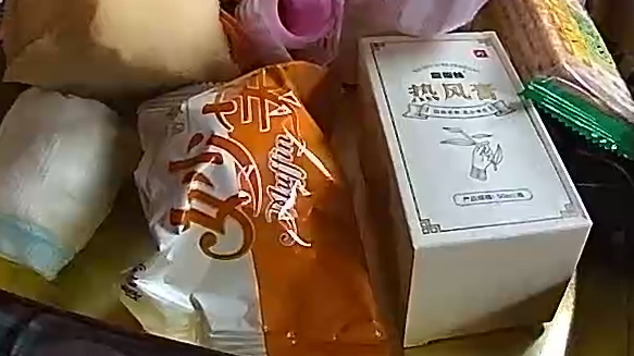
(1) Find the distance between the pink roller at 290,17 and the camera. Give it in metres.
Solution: 0.241m
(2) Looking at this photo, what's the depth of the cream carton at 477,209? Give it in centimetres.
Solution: 17.7cm
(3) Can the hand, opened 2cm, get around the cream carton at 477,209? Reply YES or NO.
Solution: NO
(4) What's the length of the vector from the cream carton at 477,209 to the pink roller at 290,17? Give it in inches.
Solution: 4.4in
